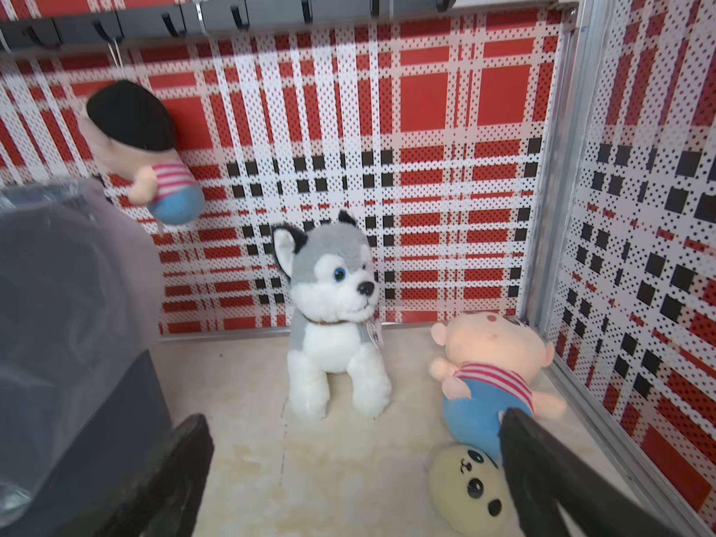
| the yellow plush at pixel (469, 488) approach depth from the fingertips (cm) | 9.3 |
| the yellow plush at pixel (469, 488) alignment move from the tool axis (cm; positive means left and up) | -10.1, -19.5 |
